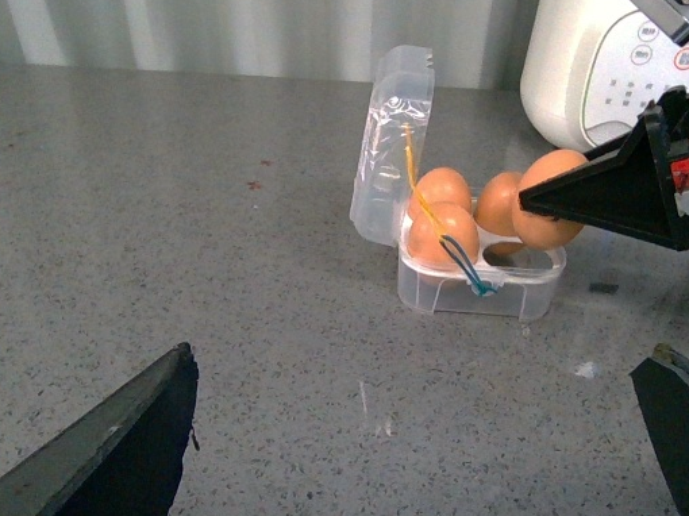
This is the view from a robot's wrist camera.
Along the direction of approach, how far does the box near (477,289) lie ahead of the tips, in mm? 177 millimeters
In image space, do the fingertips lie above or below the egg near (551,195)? Below
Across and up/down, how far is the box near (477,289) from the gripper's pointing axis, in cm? Right: 5.4 centimeters / down: 10.4 centimeters
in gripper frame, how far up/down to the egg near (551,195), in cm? Down: 4.7 centimeters
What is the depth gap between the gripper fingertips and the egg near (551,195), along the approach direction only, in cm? 18.2 centimeters
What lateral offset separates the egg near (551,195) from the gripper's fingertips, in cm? Right: 8.8 centimeters
